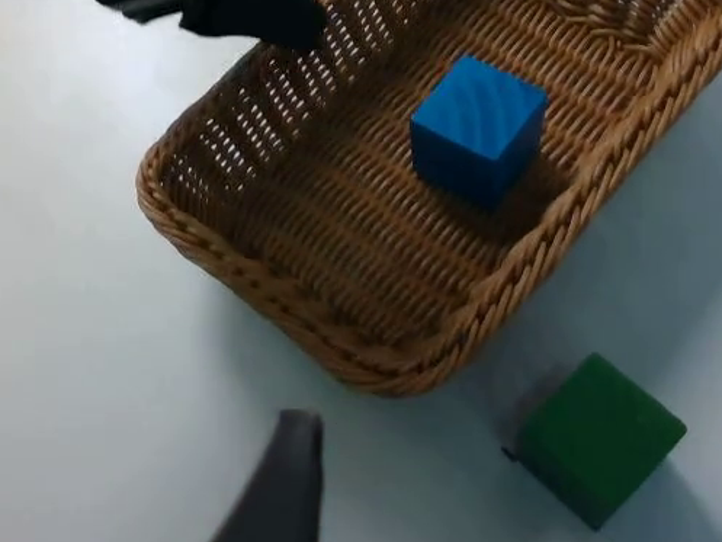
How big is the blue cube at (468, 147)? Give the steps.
Physical size ≈ 6.6 cm
Endpoints: (449, 191), (502, 73)
Size in pixels = sqrt((502 - 449)^2 + (191 - 73)^2) = 129 px
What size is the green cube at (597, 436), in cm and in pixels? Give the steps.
Physical size ≈ 6.1 cm
Endpoints: (550, 489), (640, 389)
Size in pixels = sqrt((640 - 550)^2 + (489 - 389)^2) = 135 px
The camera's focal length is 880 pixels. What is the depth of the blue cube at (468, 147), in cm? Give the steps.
Distance from the camera = focal length * physical size / size in pixels = 880 * 6.6 / 129 = 45.0 cm
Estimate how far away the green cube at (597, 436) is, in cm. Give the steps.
Distance from the camera = focal length * physical size / size in pixels = 880 * 6.1 / 135 = 39.8 cm
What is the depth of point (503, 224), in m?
0.47
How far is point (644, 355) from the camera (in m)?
0.43
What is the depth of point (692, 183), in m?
0.47
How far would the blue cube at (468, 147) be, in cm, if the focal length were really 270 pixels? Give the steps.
Distance from the camera = focal length * physical size / size in pixels = 270 * 6.6 / 129 = 13.8 cm
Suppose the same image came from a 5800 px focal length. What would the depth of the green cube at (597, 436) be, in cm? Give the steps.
Distance from the camera = focal length * physical size / size in pixels = 5800 * 6.1 / 135 = 262.1 cm
